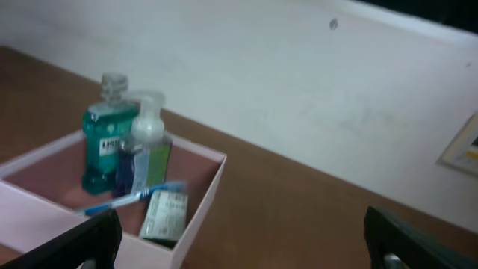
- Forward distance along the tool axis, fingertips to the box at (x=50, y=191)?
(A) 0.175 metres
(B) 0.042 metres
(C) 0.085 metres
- A
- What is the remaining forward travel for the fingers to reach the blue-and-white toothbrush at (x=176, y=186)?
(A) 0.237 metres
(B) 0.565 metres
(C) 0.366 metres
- A
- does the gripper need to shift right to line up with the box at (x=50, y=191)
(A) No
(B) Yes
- A
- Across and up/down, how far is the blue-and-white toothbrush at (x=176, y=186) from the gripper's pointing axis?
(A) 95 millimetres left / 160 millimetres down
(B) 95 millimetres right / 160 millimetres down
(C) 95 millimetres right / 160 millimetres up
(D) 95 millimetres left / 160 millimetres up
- A
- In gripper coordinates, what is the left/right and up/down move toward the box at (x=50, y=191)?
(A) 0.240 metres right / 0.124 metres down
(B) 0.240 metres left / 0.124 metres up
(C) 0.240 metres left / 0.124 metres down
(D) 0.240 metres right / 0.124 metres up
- C
